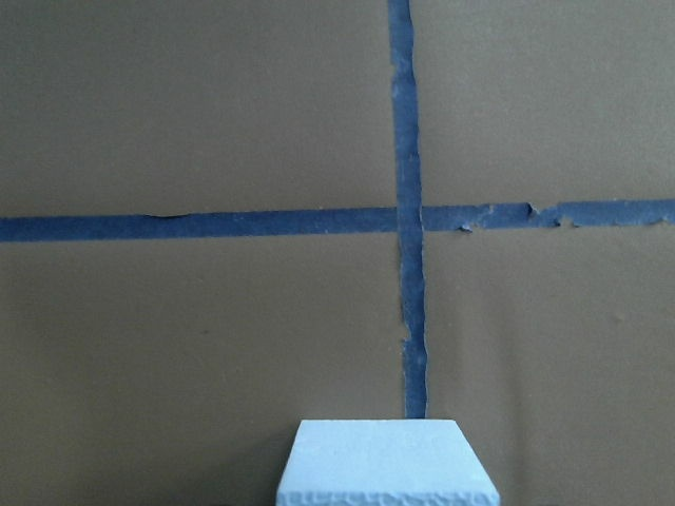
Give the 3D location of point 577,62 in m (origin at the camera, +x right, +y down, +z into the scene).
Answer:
(0.094, -0.074, 0.191)

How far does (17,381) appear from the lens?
0.192 meters

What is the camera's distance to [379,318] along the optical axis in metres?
0.190

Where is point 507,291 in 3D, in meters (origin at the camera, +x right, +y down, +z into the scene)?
(0.066, 0.016, 0.189)

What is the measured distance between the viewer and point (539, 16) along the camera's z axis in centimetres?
19.2

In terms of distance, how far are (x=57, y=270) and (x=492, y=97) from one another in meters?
0.184

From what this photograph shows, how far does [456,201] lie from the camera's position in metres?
0.190

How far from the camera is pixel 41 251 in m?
0.193

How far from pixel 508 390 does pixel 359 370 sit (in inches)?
2.29

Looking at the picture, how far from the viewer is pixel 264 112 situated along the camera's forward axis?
0.633ft

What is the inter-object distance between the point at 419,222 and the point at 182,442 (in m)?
0.126

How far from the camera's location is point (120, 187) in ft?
0.634

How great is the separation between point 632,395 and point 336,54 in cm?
17.6

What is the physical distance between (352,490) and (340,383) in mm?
60

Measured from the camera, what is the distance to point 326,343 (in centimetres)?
19.0

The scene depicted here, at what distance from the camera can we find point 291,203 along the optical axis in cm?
19.2

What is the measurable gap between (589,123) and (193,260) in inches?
6.46

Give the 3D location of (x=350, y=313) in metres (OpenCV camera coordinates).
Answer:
(0.005, 0.024, 0.190)
